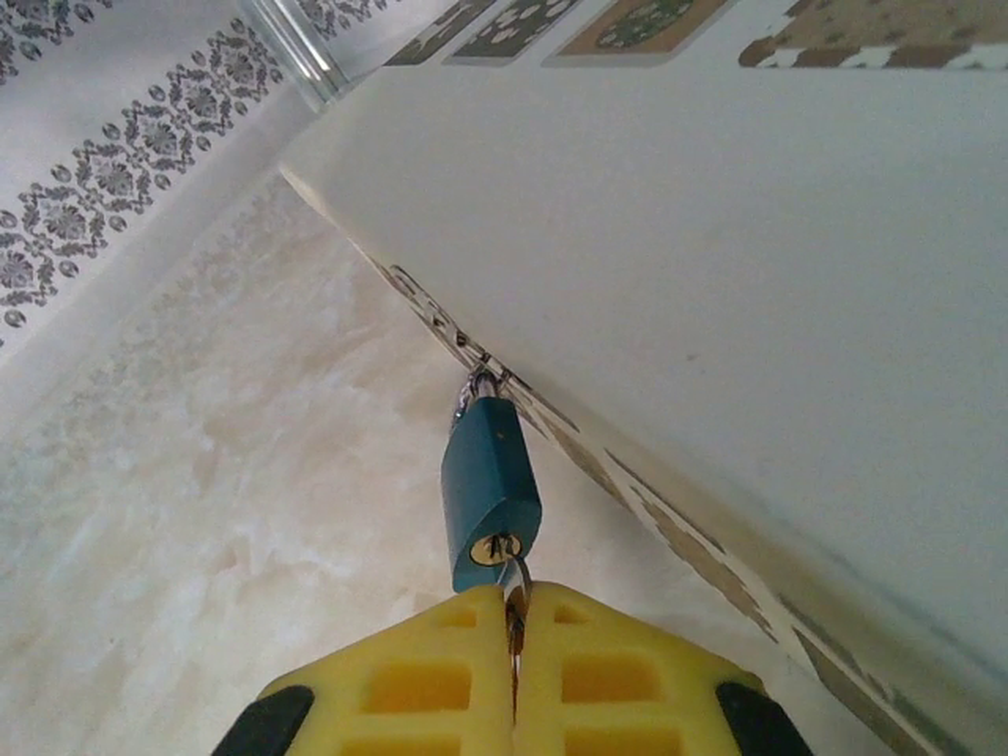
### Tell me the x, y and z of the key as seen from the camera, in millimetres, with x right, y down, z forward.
(1, 30, 83)

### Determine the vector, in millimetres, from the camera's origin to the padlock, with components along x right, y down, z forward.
(-2, 17, 94)

